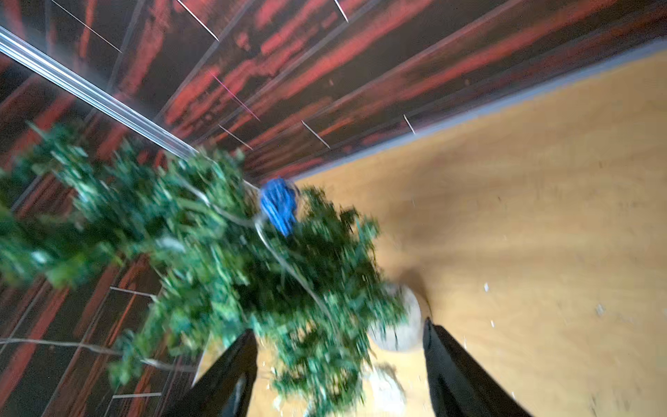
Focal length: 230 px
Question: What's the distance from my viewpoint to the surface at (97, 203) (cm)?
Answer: 13.2

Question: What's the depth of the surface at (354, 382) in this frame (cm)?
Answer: 20.2

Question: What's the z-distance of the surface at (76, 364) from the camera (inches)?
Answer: 22.1

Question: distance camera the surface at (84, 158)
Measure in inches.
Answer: 5.4

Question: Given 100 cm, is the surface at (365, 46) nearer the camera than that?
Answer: Yes

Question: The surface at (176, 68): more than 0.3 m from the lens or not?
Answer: Yes

